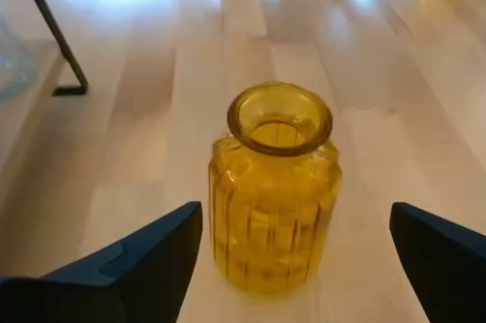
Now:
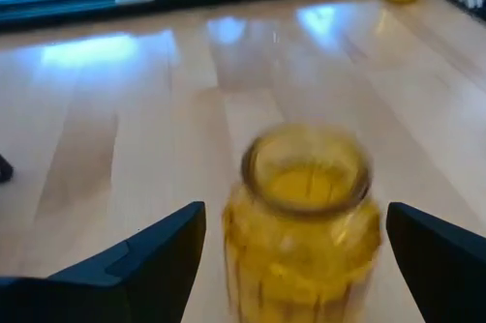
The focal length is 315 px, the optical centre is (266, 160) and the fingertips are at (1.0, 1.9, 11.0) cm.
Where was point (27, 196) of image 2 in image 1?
[101, 109]
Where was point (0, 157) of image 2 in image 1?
[81, 71]
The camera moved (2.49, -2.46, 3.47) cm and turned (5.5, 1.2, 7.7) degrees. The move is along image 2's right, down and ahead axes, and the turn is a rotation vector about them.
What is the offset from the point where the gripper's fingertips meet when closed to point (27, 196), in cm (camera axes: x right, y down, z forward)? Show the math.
Match in image 1: (101, 109)
Lens distortion: small
With the camera's turn undone = (101, 109) rotated by (-5.5, -1.2, -7.7) degrees = (90, 162)
Shift in x = 90 - 27 = 63 px
Pixels from centre = 90 - 266 = -176 px
Depth = (focal length * move right - pixels from centre * move ahead) / shift = (315 * 2.49 - (-176) * 3.47) / 63 = (784.35 - (-610.72)) / 63 = 1395.07 / 63 = 22.1 cm
Right of the camera ≈ -17.0 cm
Down from the camera ≈ 2.6 cm
From the fingertips = (right, down, depth) - fingertips = (-17.0, 2.6, 22.1) - (1.0, 1.9, 11.0) = (-18.0, 0.7, 11.1) cm
Would the fingertips close on that exact spot? no
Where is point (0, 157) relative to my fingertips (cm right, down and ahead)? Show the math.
Match in image 1: (81, 71)
Lens distortion: small
With the camera's turn undone = (81, 71) rotated by (-5.5, -1.2, -7.7) degrees = (67, 128)
Shift in x = 67 - 0 = 67 px
Pixels from centre = 67 - 266 = -199 px
Depth = (focal length * move right - pixels from centre * move ahead) / shift = (315 * 2.49 - (-199) * 3.47) / 67 = (784.35 - (-690.53)) / 67 = 1474.88 / 67 = 22.0 cm
Right of the camera ≈ -18.8 cm
Down from the camera ≈ -0.2 cm
From the fingertips = (right, down, depth) - fingertips = (-18.8, -0.2, 22.0) - (1.0, 1.9, 11.0) = (-19.8, -2.1, 11.0) cm
Would the fingertips close on that exact spot? no
